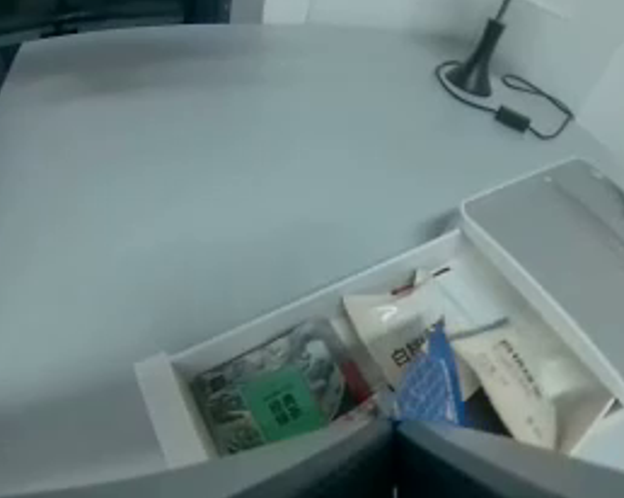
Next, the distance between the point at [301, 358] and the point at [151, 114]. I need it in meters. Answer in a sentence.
The distance is about 0.339 m.

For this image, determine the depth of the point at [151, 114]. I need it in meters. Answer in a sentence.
The depth is 0.403 m.

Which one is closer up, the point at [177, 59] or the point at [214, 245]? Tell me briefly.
The point at [214, 245], it seems.

